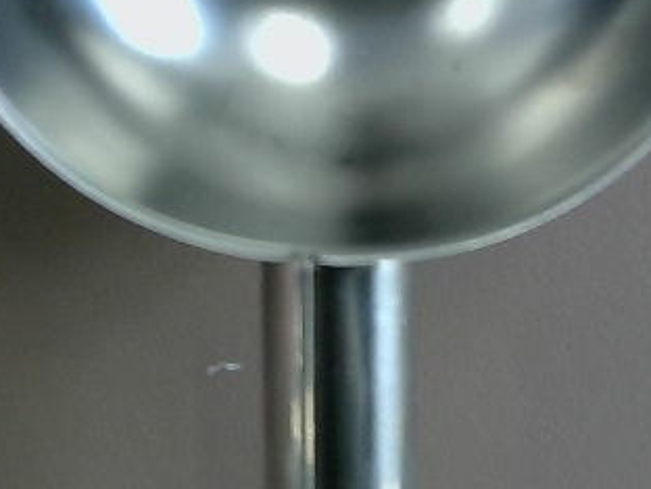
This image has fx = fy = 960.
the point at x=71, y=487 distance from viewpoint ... 168 millimeters
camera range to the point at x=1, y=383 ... 161 millimeters
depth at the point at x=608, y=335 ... 175 millimeters
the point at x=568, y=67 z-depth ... 123 millimeters
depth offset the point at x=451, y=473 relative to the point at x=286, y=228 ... 68 millimeters
